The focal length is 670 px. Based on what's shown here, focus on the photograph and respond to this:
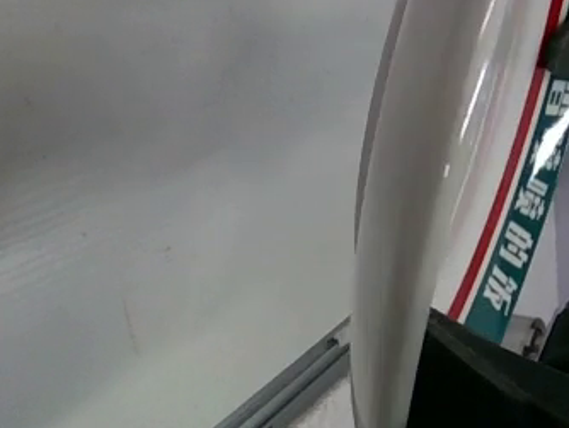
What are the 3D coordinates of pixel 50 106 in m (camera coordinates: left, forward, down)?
(0.104, 0.287, -0.048)

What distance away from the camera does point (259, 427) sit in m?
0.417

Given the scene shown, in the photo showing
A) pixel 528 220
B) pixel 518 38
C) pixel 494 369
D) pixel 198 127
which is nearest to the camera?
pixel 494 369

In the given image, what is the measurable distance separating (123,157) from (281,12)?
0.152 m

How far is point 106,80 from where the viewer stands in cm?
31.2

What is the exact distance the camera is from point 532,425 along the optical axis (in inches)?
3.35

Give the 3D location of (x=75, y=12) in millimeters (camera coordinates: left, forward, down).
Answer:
(95, 296, -91)

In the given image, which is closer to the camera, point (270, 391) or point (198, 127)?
point (198, 127)

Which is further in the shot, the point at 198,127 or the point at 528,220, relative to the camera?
the point at 198,127

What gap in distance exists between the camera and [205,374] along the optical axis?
0.374 meters

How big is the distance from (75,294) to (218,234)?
0.100m

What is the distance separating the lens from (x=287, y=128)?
1.389 feet

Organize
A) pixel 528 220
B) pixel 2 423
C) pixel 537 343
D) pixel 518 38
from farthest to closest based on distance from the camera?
pixel 537 343 → pixel 2 423 → pixel 528 220 → pixel 518 38

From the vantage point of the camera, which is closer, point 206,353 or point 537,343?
point 206,353

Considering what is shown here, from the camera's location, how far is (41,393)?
0.291 metres

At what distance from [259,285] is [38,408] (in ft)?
0.528

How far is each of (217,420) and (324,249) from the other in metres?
0.141

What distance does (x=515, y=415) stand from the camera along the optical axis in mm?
89

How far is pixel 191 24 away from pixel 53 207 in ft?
0.419

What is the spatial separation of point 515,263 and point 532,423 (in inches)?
6.23

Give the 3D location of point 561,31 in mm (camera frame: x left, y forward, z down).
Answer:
(-88, 225, -58)

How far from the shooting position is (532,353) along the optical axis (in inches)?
21.58

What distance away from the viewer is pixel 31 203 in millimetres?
283
